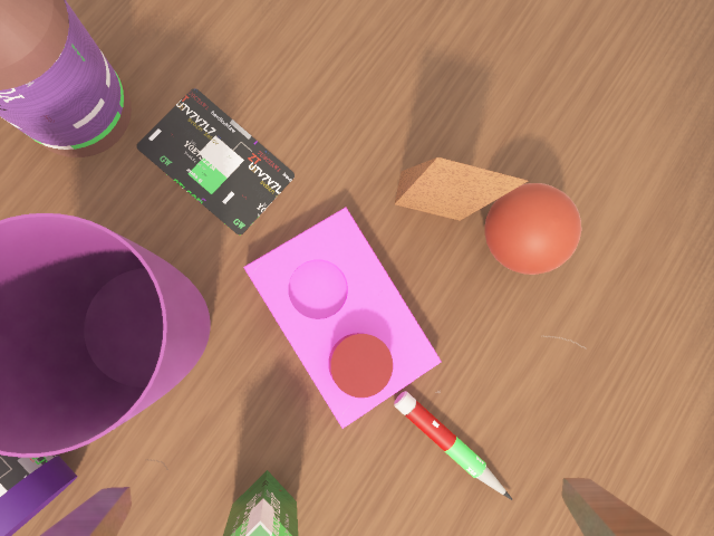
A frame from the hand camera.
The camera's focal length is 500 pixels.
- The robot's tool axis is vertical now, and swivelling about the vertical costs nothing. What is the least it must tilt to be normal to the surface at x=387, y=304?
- 0 deg
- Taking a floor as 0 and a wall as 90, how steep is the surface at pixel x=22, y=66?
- 90 deg
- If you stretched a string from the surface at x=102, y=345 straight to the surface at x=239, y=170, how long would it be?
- 13.3 centimetres
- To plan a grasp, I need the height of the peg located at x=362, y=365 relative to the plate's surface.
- 1.6 centimetres
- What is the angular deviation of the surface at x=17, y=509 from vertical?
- 57 deg
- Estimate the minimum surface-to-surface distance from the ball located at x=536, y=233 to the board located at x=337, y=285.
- 6.3 centimetres
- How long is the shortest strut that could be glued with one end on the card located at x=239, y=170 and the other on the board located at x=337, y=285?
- 2.0 centimetres
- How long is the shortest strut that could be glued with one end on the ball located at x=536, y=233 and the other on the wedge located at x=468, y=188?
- 0.9 centimetres
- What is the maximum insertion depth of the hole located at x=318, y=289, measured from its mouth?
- 0.7 centimetres
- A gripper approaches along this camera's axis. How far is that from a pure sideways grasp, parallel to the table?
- 80 deg
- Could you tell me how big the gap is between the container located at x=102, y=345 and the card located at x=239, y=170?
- 4.1 centimetres
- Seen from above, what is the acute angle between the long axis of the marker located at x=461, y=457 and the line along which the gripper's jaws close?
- 42 deg
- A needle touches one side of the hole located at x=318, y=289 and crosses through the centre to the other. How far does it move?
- 3.6 centimetres
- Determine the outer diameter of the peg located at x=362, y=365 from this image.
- 3.6 centimetres
